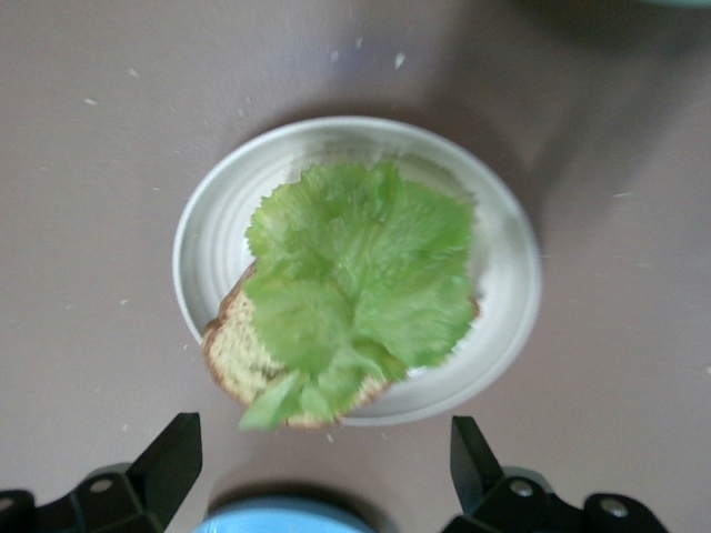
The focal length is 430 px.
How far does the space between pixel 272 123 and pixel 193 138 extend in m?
0.04

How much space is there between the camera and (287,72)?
0.676 feet

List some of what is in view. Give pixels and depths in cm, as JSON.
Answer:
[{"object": "lettuce", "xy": [361, 268], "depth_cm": 18.6}, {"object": "plate", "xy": [212, 233], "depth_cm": 23.4}, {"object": "bread", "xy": [228, 350], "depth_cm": 24.9}]

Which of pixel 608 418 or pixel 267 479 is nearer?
pixel 608 418

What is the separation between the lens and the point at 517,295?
240mm

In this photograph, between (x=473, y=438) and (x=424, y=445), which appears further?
(x=424, y=445)

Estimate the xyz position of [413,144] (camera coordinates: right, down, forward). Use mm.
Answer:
(26, -57, 200)

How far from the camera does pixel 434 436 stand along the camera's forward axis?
0.34m

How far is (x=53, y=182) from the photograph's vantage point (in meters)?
0.24

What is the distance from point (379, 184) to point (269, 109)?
0.08 meters

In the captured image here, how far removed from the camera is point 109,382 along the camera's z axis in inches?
13.01

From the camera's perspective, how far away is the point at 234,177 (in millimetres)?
215

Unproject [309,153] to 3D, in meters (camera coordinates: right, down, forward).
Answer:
(-0.024, -0.057, 0.213)

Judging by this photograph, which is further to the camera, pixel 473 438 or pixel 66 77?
pixel 66 77

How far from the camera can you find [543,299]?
262mm

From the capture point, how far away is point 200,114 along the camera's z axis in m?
0.22

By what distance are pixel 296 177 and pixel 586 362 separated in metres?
0.22

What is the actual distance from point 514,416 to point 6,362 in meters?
0.39
